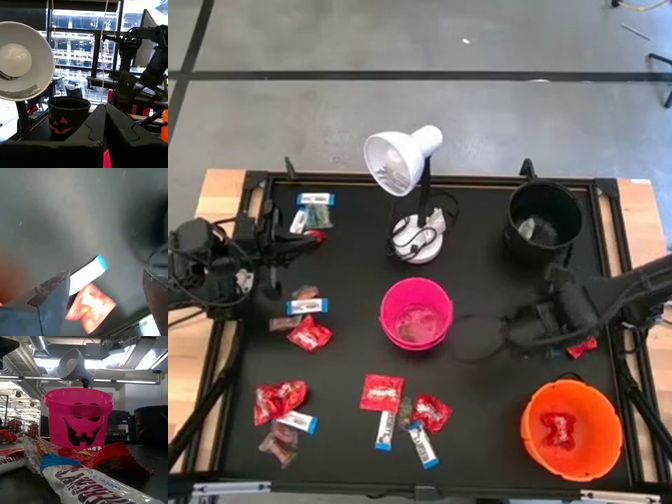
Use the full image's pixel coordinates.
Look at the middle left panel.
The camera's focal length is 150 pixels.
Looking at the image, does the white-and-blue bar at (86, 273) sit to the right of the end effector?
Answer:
no
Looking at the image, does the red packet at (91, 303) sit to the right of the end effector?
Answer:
no
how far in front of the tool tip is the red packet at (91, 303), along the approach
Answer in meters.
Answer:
about 0.146 m
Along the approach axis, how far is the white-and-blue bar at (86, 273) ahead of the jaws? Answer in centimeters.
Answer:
about 15.0 cm
